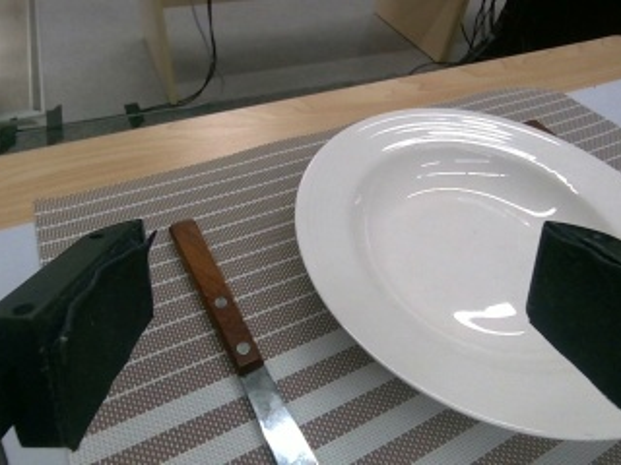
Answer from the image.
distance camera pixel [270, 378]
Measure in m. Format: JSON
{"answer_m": 0.192}
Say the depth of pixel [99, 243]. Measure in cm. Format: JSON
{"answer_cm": 8.1}
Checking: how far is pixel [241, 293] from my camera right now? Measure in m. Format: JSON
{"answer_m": 0.224}
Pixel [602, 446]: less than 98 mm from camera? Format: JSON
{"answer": false}
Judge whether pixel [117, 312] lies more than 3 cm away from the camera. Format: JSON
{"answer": true}
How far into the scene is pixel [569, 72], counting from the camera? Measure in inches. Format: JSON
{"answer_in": 18.2}
